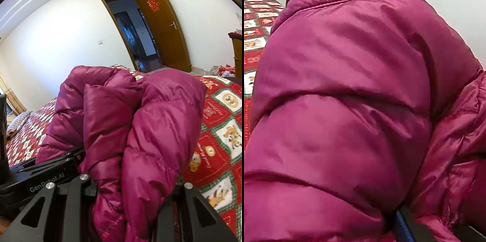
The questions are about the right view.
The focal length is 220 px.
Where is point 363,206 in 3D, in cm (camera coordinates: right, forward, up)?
(0.0, 7.4, -3.0)

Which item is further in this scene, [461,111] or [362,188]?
[461,111]

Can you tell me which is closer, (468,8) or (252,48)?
(252,48)

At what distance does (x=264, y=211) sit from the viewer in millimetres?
62

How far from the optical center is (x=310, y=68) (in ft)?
0.27

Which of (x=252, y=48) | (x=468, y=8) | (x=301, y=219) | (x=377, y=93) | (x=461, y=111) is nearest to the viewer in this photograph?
(x=301, y=219)

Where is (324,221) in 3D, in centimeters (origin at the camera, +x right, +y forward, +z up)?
(-1.2, 6.2, -3.1)

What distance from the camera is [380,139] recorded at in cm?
8.1

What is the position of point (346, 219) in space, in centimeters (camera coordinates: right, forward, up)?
(-0.5, 6.6, -3.2)

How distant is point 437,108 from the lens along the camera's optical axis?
0.10 meters

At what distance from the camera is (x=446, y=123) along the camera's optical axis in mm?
104

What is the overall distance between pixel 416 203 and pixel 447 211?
1.9cm

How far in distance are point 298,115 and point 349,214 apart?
39 millimetres

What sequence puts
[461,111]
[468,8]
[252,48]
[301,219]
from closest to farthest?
[301,219] → [461,111] → [252,48] → [468,8]

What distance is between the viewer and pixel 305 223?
0.198ft

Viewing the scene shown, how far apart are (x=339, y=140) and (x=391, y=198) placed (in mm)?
35

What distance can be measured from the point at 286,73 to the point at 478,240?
121 millimetres

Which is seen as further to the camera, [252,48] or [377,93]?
[252,48]

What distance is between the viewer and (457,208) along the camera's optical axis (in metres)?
0.10

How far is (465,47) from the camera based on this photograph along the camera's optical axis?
106 millimetres

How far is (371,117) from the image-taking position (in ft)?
0.27

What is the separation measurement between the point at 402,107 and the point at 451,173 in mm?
45
